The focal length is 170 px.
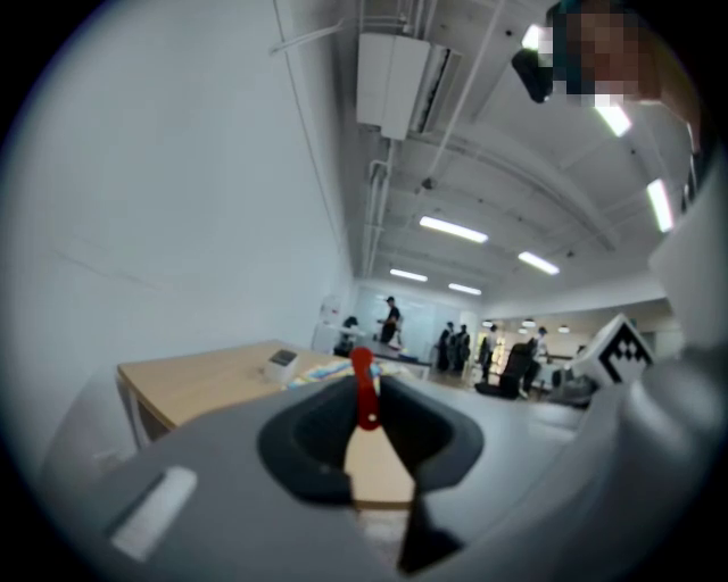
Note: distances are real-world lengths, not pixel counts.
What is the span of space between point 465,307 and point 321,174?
5.422 metres

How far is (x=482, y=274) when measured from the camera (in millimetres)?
5117

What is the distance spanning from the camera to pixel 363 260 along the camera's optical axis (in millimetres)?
4571

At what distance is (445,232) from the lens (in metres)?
3.871

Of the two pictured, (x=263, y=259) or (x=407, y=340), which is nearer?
(x=263, y=259)

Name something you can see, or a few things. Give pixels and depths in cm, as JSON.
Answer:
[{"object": "box", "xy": [280, 359], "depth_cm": 60.5}]

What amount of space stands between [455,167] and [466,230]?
101.9 cm

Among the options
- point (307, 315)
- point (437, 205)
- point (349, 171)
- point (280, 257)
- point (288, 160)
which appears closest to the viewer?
point (288, 160)

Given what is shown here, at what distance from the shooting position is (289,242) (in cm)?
116.2

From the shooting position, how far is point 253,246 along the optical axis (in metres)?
0.782

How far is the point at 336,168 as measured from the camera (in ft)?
5.549

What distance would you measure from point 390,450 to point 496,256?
5328 millimetres

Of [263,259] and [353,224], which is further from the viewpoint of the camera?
[353,224]

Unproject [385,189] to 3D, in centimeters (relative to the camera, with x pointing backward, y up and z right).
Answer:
(-203.1, 134.0, 25.0)

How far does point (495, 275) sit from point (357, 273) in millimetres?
4708

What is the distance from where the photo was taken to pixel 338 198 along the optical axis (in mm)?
2091

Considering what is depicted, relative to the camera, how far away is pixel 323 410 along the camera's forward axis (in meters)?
0.067

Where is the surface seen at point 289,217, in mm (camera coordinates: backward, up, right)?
(-1068, 511, -525)
